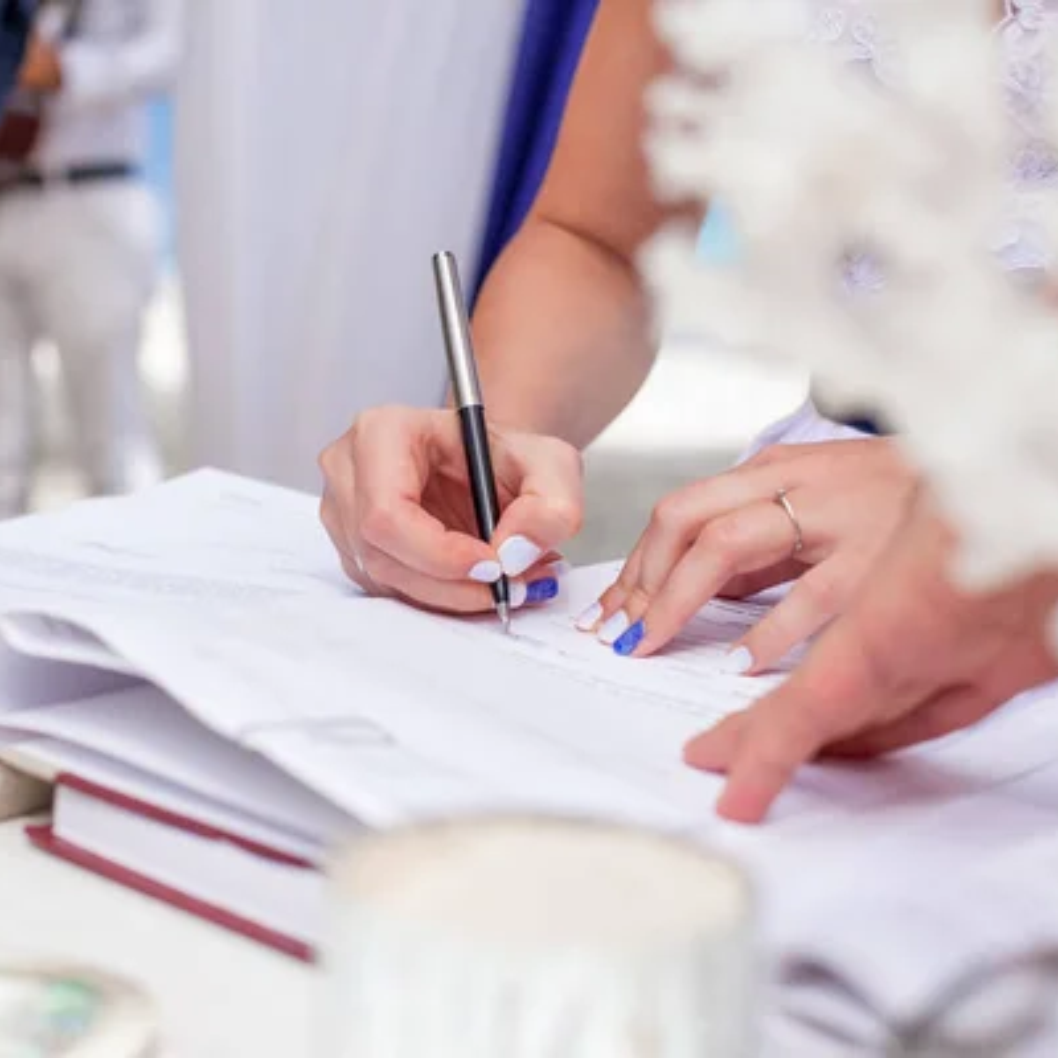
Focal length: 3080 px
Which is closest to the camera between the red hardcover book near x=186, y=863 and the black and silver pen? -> red hardcover book
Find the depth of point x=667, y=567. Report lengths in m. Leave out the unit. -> 1.177
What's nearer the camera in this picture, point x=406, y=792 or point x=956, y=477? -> point x=956, y=477
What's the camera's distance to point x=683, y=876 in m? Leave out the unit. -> 0.746
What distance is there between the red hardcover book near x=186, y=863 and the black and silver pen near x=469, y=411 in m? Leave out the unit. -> 0.336
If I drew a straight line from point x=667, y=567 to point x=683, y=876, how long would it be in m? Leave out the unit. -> 0.438
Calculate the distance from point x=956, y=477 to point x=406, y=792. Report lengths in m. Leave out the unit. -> 0.261
